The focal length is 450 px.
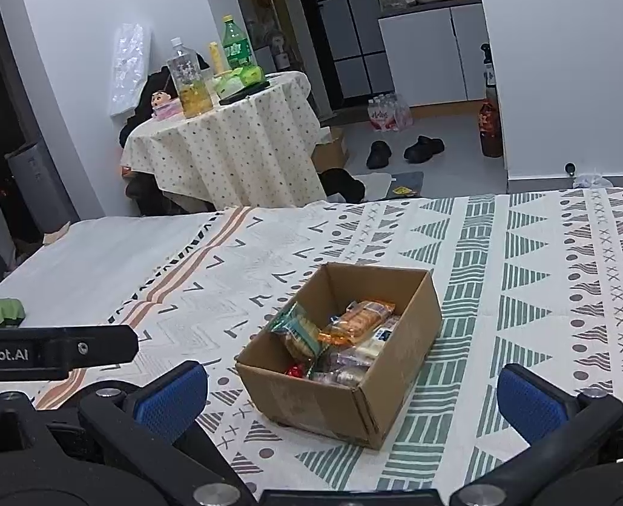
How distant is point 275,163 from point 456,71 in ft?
6.48

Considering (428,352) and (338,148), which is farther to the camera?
(338,148)

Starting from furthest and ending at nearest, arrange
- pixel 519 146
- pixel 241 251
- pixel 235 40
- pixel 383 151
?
pixel 383 151 > pixel 519 146 > pixel 235 40 > pixel 241 251

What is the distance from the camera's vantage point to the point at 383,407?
0.42 metres

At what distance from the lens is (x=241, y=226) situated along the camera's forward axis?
3.491ft

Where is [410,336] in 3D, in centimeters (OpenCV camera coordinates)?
(10.5, 8.9, 47.0)

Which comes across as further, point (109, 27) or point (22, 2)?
point (109, 27)

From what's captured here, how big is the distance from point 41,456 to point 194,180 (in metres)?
1.26

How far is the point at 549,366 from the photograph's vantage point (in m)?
0.45

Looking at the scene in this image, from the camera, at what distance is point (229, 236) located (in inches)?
41.19

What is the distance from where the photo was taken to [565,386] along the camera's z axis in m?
0.41

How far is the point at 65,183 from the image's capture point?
191.0 cm

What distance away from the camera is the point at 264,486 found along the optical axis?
16.90 inches

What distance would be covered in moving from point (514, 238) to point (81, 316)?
897mm

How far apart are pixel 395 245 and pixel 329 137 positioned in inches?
70.42

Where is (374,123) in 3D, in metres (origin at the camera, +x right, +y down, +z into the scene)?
(0.402, -0.845, 2.850)

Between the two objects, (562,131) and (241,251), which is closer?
(241,251)

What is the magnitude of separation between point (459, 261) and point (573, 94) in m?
1.18

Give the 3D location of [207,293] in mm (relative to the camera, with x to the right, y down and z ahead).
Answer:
(-195, 76, 835)

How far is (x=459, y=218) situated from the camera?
811 mm

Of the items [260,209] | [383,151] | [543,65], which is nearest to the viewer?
[260,209]

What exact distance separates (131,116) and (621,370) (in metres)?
2.08

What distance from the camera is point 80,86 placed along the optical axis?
5.651 ft
